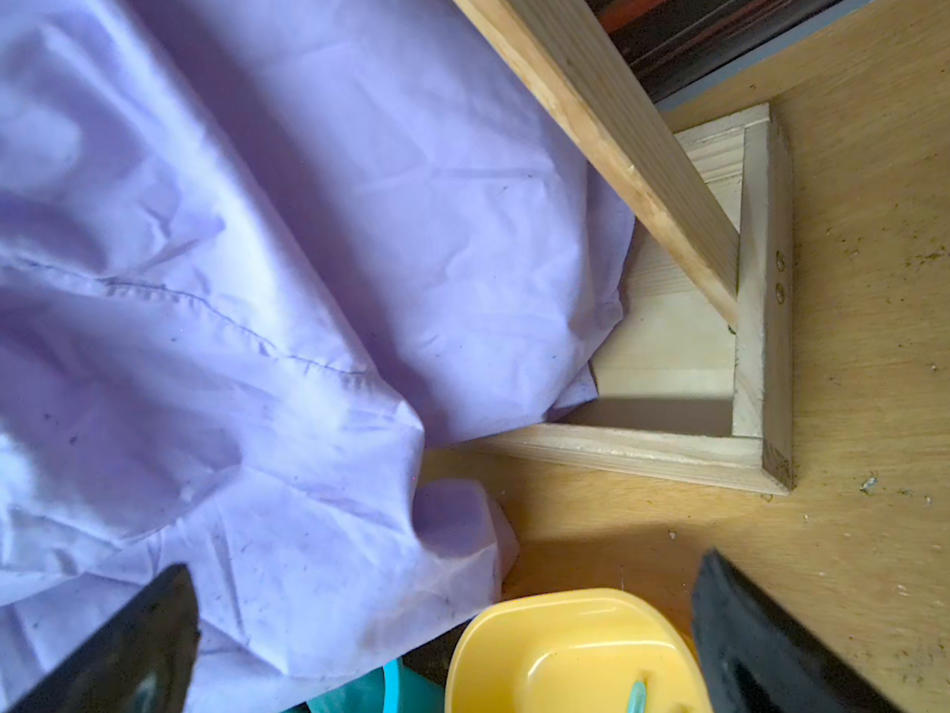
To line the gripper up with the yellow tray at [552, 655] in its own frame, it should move 7.7cm right and 26.2cm down.
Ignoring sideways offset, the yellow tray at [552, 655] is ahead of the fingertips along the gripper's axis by 14.1cm.
